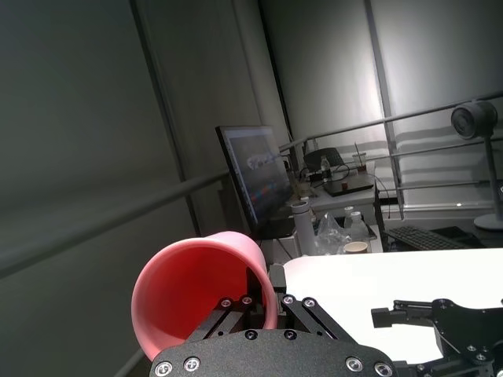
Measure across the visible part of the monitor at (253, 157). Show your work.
Real size ≈ 35.2 cm
Edges: (242, 127), (273, 212)
Size in the image = √((273 − 242)² + (212 − 127)²) = 90 px
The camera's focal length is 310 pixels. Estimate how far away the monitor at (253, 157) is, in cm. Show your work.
Distance from the camera = focal length × real size / size in the image = 310 × 35.2 / 90 = 121.2 cm
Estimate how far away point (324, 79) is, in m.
3.024
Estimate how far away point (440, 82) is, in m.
2.580
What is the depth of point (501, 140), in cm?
249.7
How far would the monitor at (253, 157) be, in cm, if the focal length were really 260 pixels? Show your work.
Distance from the camera = focal length × real size / size in the image = 260 × 35.2 / 90 = 101.7 cm
